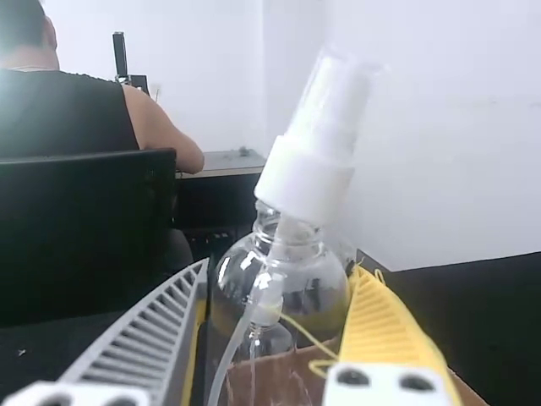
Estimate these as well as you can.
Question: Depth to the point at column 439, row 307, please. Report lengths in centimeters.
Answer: roughly 47.4 cm

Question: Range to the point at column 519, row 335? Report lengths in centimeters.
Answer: roughly 41.5 cm

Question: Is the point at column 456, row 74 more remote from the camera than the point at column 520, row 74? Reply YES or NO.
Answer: YES

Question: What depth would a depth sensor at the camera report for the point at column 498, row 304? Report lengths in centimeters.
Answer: roughly 47.8 cm

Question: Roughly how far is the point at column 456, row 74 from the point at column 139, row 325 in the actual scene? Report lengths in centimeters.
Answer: roughly 110.6 cm

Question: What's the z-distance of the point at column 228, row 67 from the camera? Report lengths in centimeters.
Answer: roughly 195.5 cm

